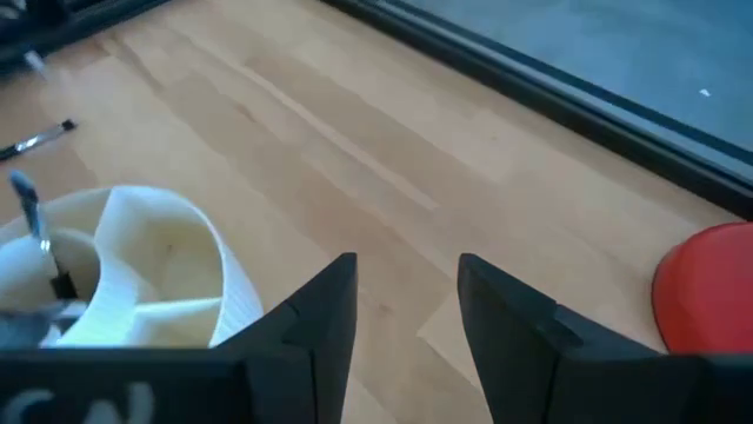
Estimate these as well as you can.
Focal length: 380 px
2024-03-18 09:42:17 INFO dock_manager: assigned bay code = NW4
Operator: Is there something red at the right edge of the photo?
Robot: Yes, there is.
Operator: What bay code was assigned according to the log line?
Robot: NW4
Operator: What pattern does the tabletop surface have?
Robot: Wood grain in strips of lighter and darker tan
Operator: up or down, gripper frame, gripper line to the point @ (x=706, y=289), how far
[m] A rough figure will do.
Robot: down by 0.08
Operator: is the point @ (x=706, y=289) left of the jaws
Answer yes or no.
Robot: no
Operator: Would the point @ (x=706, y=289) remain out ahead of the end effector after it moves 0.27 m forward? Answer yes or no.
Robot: no
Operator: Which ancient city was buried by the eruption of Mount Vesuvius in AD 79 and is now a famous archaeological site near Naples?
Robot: Pompeii
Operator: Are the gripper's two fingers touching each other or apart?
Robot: They are apart, with a gap between them.
